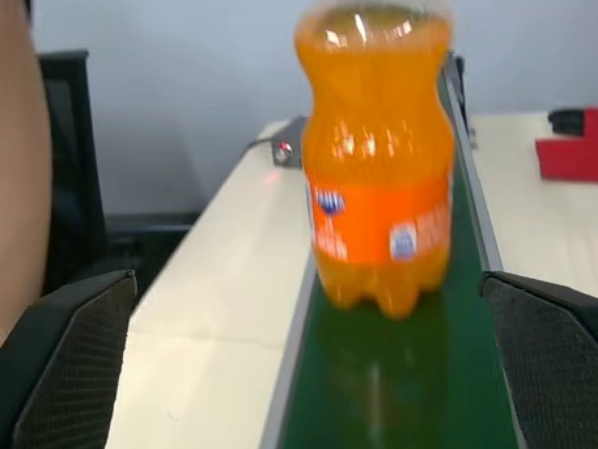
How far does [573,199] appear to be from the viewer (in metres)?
0.43

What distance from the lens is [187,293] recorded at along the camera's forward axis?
405 mm

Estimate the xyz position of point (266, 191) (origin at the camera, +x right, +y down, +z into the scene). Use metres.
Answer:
(-0.035, -0.034, 0.539)

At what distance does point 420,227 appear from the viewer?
0.693 feet

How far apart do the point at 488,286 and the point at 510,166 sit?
1.370ft

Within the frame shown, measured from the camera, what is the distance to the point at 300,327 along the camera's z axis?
0.794 ft

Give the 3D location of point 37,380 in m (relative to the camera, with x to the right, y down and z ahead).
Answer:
(-0.031, 0.019, 0.059)

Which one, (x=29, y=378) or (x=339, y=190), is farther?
(x=339, y=190)

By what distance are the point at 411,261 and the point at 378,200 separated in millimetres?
29

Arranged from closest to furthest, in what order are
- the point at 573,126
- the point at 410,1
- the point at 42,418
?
the point at 42,418
the point at 410,1
the point at 573,126

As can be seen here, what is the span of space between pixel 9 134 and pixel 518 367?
0.36 meters

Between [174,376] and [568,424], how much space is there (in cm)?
28.7

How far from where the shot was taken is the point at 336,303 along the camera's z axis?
0.24 metres

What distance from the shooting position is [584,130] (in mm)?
519

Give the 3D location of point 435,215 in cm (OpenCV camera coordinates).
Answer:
(5.4, -0.3, 21.3)

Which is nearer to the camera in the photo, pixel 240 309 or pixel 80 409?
pixel 80 409

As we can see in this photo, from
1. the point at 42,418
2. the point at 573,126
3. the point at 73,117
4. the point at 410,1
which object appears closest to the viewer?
the point at 42,418

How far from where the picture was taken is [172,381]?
1.062 ft

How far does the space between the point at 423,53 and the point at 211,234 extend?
12.65 inches

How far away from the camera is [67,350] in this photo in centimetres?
6.6

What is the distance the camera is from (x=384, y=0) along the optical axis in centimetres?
19.0
